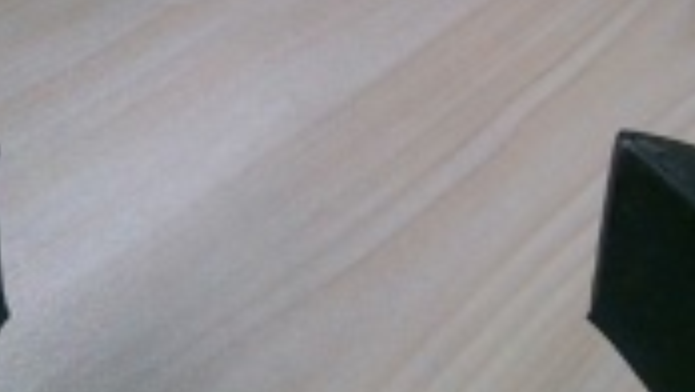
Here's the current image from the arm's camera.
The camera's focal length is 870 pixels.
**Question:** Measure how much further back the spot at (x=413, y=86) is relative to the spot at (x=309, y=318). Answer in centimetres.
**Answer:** 3.1 cm

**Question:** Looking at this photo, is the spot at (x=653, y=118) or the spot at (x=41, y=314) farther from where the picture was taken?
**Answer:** the spot at (x=653, y=118)

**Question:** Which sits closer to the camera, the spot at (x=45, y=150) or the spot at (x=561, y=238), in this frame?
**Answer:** the spot at (x=45, y=150)

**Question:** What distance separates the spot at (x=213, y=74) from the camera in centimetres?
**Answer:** 17.6 cm

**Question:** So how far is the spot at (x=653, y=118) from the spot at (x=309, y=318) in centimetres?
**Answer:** 9.8 cm

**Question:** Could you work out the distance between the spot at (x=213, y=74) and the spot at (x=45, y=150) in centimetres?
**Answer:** 3.8 cm

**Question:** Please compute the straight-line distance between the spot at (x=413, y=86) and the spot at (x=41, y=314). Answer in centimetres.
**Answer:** 9.2 cm

